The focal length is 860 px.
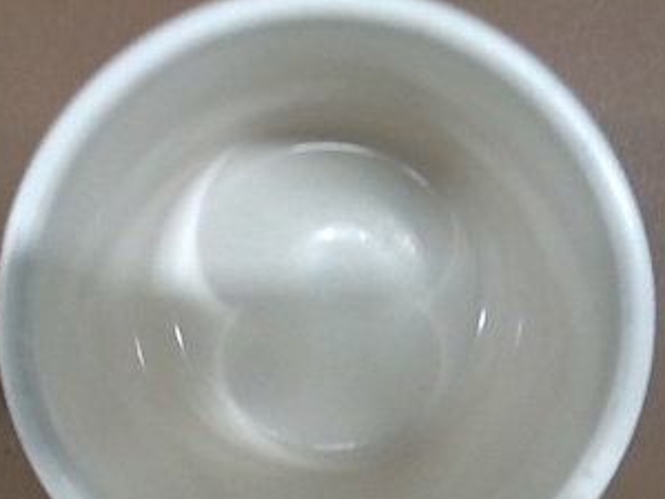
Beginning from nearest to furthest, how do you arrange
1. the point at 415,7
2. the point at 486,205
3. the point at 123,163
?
the point at 415,7
the point at 123,163
the point at 486,205

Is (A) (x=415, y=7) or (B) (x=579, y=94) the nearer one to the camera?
(A) (x=415, y=7)

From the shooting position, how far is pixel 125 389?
0.171 meters

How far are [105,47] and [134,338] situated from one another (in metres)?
0.072

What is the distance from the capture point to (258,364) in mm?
198

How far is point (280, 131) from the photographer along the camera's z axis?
0.189 metres

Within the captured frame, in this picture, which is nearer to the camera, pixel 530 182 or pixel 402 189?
pixel 530 182

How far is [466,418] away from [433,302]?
0.027 m

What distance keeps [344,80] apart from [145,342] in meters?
0.073

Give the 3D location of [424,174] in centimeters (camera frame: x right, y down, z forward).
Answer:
(2.0, -1.7, 19.0)

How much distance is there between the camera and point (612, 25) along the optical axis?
0.203m

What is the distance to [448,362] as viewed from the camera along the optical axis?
0.638ft

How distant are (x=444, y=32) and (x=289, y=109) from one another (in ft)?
0.176

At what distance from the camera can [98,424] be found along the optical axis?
0.481ft

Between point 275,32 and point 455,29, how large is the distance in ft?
0.093

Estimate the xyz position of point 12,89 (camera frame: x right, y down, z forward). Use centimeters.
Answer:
(-7.7, -3.8, 20.6)

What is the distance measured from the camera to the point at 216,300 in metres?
0.197

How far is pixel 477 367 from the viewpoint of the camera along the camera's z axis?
0.191 m

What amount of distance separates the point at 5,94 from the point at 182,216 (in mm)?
55

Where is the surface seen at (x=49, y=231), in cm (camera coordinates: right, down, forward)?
(-4.4, -0.3, 13.4)

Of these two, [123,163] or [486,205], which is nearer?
[123,163]

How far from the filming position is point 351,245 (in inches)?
7.75

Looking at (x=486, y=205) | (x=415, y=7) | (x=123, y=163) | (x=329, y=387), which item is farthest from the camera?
(x=329, y=387)
